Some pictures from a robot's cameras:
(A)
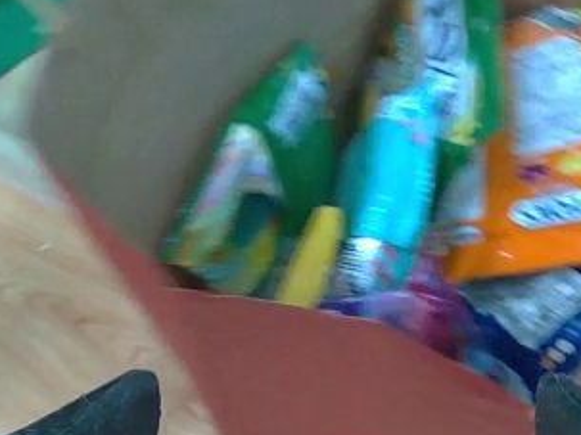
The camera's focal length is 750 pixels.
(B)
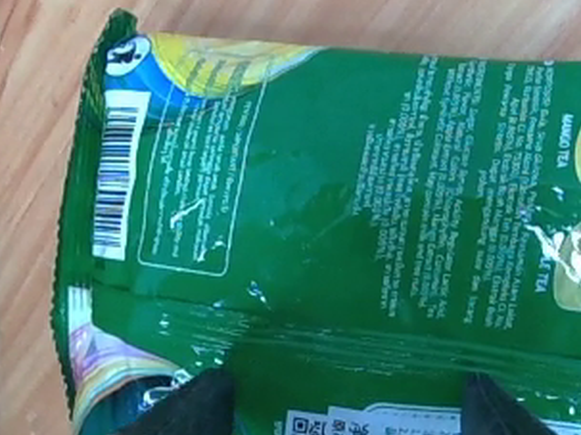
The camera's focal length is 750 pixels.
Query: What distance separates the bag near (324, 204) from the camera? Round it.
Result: The camera is 6 inches from the bag near (324, 204).
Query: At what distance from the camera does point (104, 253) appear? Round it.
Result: The camera is 7 inches from point (104, 253).
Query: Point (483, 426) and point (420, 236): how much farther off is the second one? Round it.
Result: Roughly 1 inch farther from the camera.
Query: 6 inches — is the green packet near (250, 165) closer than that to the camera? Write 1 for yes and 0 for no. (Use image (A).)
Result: 0
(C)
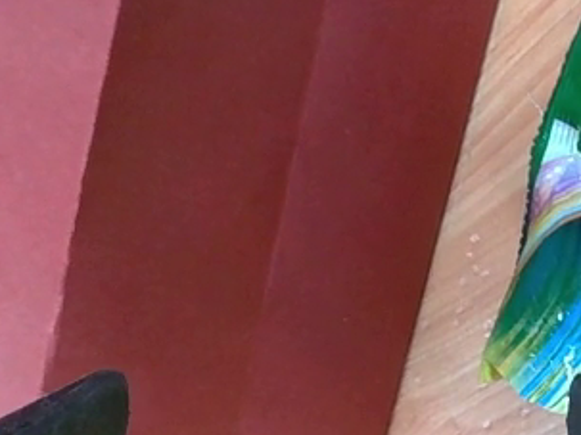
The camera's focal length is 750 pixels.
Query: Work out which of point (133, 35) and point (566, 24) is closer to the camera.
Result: That's point (133, 35).
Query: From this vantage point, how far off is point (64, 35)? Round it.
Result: Roughly 7 inches.
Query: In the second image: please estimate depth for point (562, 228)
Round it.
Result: Close to 5 inches.
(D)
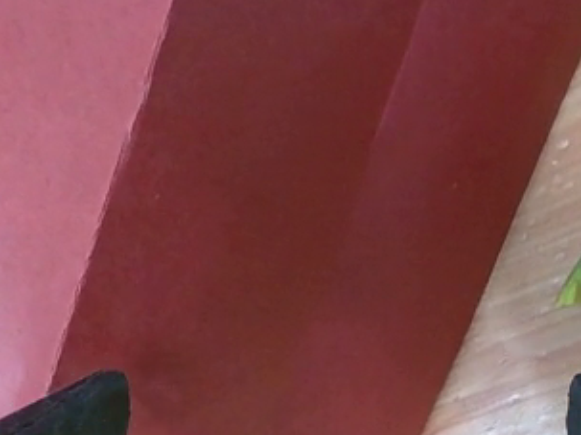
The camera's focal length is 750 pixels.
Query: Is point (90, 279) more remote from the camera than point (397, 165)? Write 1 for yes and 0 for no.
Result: 0
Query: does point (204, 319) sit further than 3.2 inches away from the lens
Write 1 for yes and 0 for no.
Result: 1
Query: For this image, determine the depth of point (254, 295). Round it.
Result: Roughly 6 inches.
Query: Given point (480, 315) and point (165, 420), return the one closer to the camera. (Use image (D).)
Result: Pretty sure it's point (165, 420).
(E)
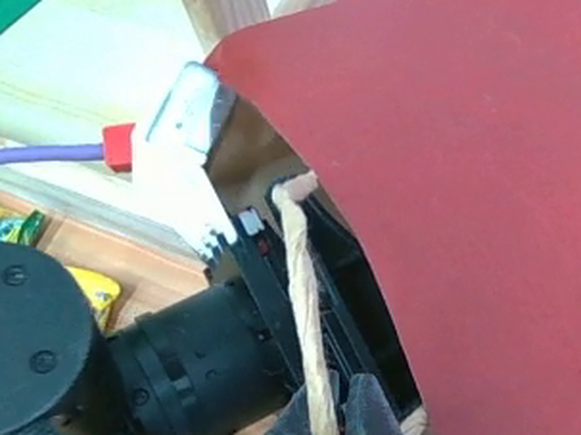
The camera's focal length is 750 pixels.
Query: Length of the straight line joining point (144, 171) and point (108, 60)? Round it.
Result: Estimated: 9 inches.
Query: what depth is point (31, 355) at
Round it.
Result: Roughly 8 inches from the viewpoint.
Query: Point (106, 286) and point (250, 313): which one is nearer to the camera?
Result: That would be point (250, 313).
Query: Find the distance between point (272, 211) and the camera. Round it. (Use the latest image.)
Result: It's about 12 inches away.
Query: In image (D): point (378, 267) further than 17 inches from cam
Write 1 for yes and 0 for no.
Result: 0
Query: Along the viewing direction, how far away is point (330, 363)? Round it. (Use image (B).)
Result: Approximately 6 inches.
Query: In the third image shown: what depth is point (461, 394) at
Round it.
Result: I'd say 9 inches.
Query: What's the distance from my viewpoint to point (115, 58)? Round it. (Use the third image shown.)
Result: That's 6 inches.
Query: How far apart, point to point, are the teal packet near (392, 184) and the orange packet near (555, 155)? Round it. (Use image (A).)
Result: I get 4 inches.
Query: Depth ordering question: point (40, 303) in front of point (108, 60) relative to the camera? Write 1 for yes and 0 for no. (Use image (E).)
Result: 1
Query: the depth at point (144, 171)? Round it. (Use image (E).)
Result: I'd say 12 inches.
